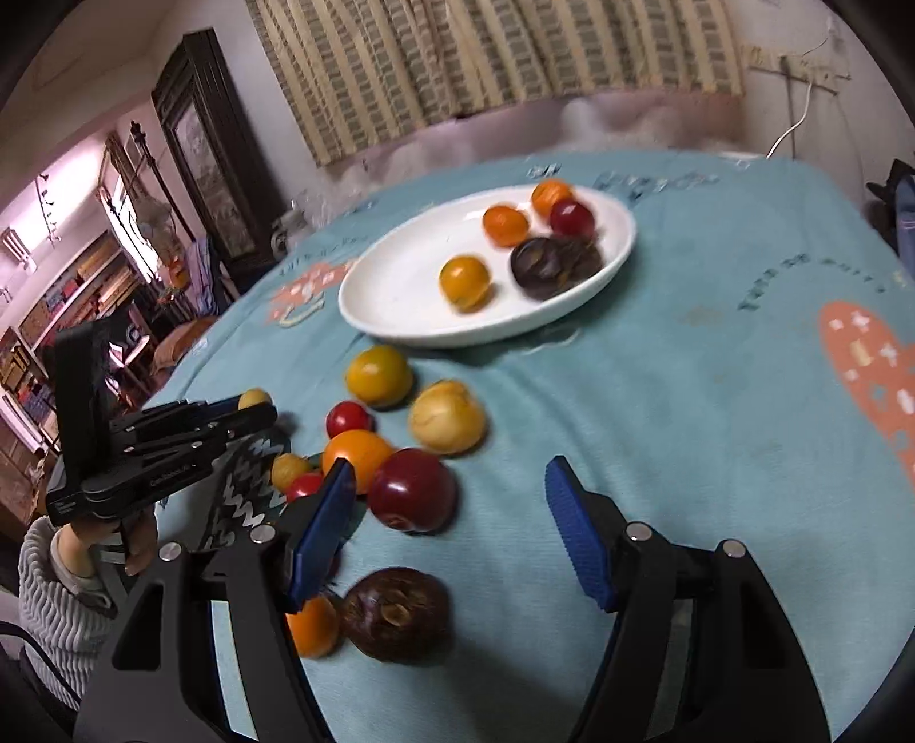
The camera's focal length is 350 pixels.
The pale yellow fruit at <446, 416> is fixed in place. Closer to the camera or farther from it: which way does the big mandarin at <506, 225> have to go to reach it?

closer

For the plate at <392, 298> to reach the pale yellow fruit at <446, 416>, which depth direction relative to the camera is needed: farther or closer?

closer

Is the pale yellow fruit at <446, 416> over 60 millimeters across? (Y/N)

N

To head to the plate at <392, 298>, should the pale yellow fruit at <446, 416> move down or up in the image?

up

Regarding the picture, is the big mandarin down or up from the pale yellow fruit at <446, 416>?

up

